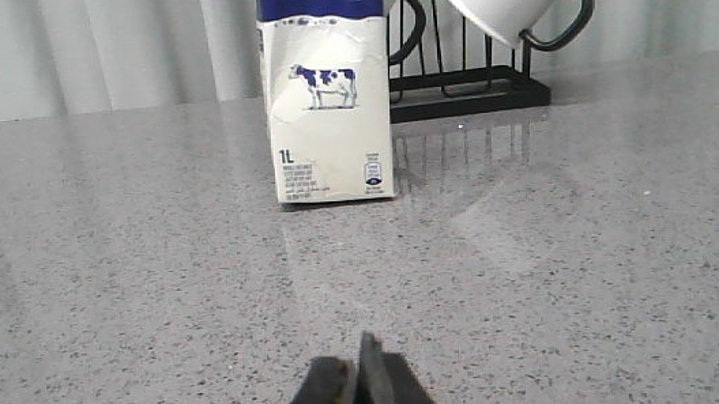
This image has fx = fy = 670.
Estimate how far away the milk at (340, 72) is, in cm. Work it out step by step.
True size ≈ 7.3 cm
Opposite edges: (262, 78), (387, 70)
Size in the image = √((387 − 262)² + (78 − 70)²) = 125 px
Depth = focal length × true size / size in the image = 670 × 7.3 / 125 = 39.1 cm
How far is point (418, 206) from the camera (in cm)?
41.3
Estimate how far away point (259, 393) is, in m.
0.26
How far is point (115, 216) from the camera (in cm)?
45.1
